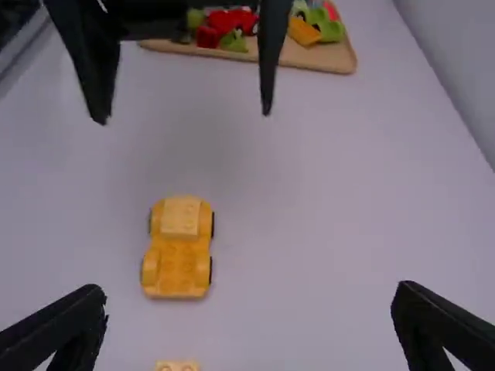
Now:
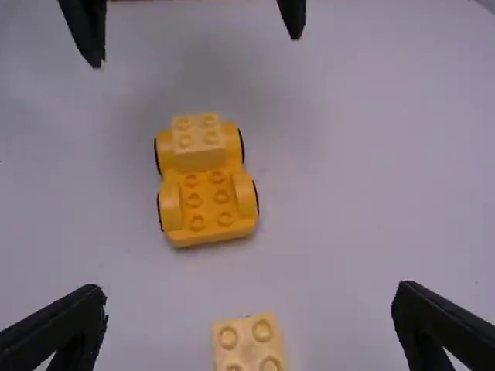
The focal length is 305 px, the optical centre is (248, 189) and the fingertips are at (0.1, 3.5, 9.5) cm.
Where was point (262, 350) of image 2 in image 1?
out of view
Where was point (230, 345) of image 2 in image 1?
out of view
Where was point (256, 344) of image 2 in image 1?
out of view
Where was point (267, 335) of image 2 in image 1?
out of view
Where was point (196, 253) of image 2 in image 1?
[162, 304]
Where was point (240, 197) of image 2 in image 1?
[198, 271]
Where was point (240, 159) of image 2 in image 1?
[209, 238]
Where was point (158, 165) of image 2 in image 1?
[149, 229]
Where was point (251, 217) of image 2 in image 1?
[203, 287]
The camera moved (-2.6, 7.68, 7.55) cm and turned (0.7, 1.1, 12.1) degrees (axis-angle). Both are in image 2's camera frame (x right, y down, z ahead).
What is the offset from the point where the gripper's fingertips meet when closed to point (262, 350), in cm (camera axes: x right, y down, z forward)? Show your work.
Same point in image 1: out of view, so can't triangulate
Estimated depth ≈ 13.5 cm
Right of the camera = (x − centre x) × depth ÷ focal length = (262 − 248) × 13.5 ÷ 305 = 0.6 cm
Down from the camera = (y − centre y) × depth ÷ focal length = (350 − 189) × 13.5 ÷ 305 = 7.1 cm
Offset = (right, down, depth) − fingertips = (0.6, 7.1, 13.5) − (0.1, 3.5, 9.5) = (0.5, 3.6, 4.0) cm
If I closed now, would that point be between the fingertips? no
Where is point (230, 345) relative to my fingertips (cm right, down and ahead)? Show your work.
Same point in image 1: out of view, so can't triangulate
Estimated depth ≈ 13.5 cm
Right of the camera = (x − centre x) × depth ÷ focal length = (230 − 248) × 13.5 ÷ 305 = -0.8 cm
Down from the camera = (y − centre y) × depth ÷ focal length = (345 − 189) × 13.5 ÷ 305 = 6.9 cm
Offset = (right, down, depth) − fingertips = (-0.8, 6.9, 13.5) − (0.1, 3.5, 9.5) = (-0.9, 3.4, 4.0) cm
If I closed now, would that point be between the fingertips? no
